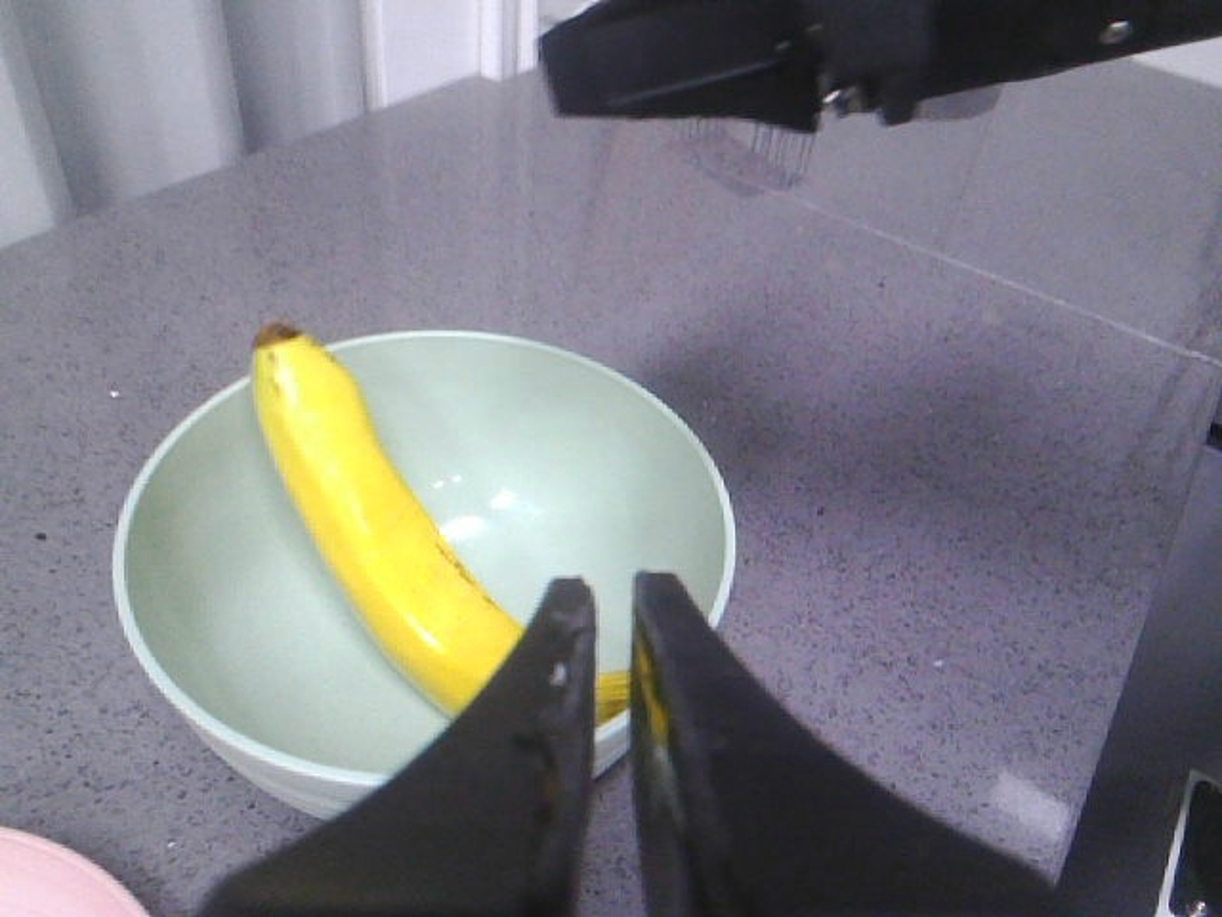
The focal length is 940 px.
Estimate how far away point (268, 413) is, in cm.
33.3
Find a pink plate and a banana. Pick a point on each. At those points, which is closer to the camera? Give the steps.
Pink plate: at (48, 879), depth ≈ 27.5 cm
Banana: at (440, 625), depth ≈ 31.9 cm
Depths: 27.5 < 31.9
Closer: pink plate
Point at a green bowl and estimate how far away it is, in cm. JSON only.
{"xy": [554, 469], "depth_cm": 40.3}
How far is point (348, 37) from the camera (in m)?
0.720
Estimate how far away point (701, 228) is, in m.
0.681
